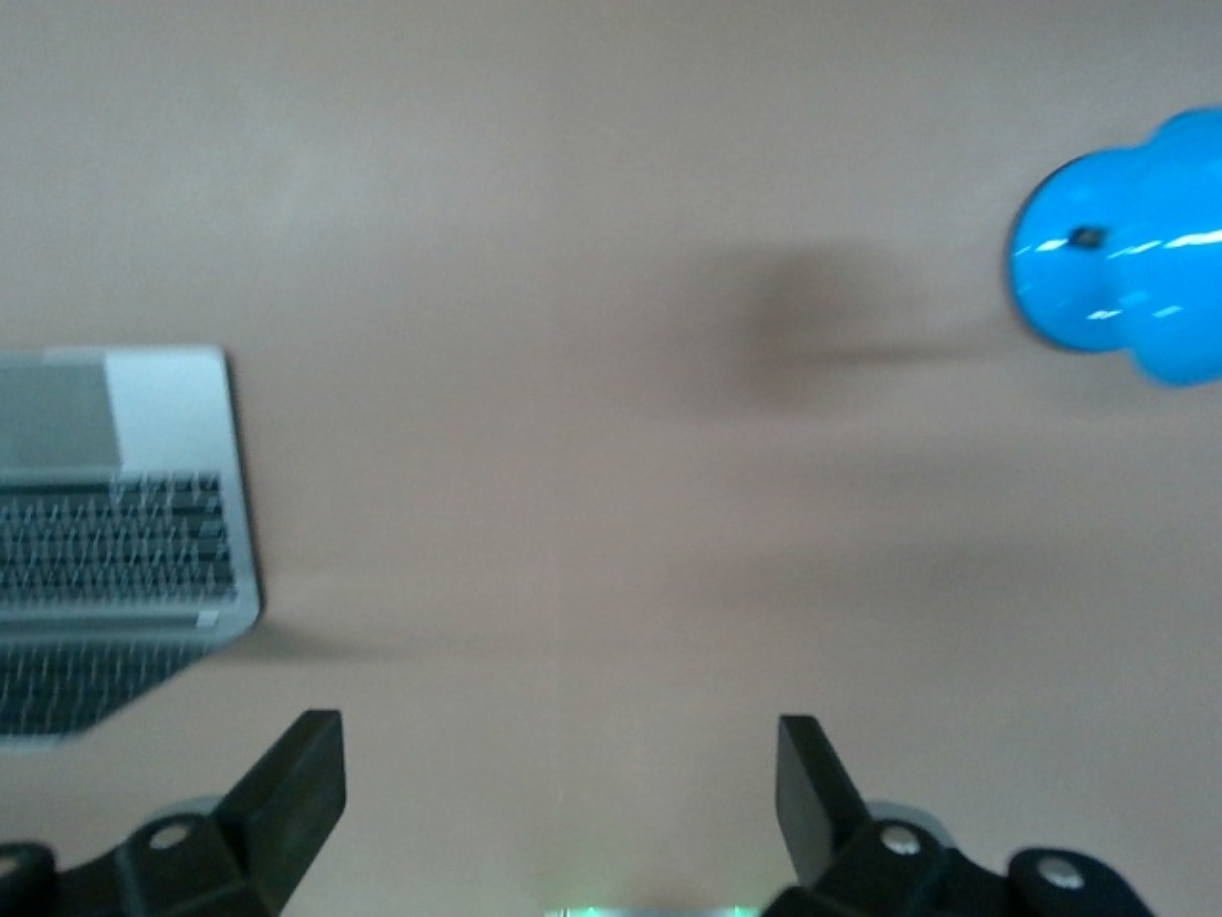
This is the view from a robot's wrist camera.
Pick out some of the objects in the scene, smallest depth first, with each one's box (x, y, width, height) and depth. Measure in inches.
blue glossy object: [1010, 109, 212, 277]; 12.0 in
silver laptop: [0, 348, 260, 397]; 21.9 in

